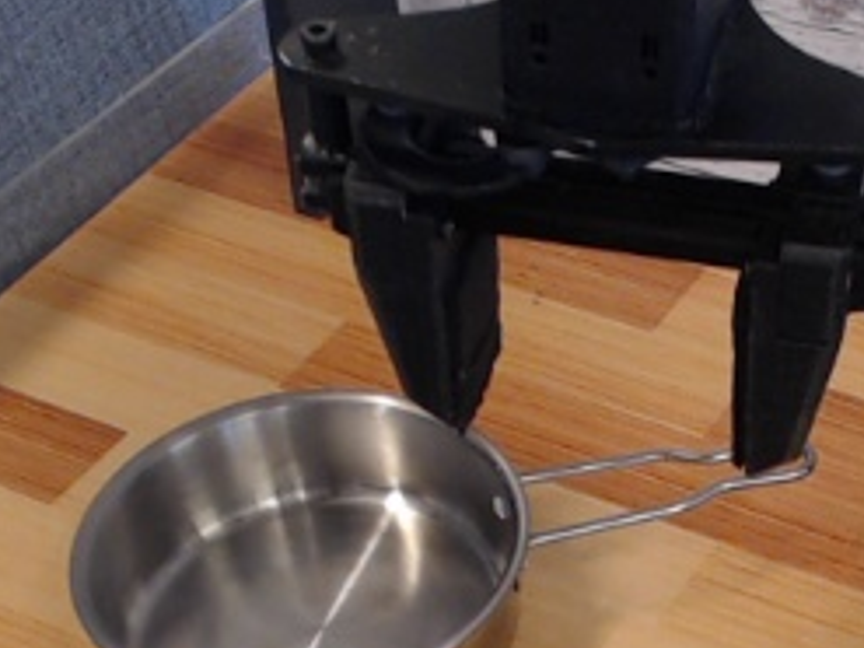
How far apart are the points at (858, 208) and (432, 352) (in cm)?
7.5
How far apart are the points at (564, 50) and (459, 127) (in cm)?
4.3
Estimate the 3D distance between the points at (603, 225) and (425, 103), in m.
0.03
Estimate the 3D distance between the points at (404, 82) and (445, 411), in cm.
6.1
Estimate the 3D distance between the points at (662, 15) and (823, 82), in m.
0.04
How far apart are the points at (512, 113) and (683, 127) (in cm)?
2.6
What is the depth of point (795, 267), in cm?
31.9
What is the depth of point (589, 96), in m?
0.31
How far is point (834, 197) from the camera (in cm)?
32.0
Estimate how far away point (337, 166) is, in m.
0.34
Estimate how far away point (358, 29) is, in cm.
32.8
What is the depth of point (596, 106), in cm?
30.9
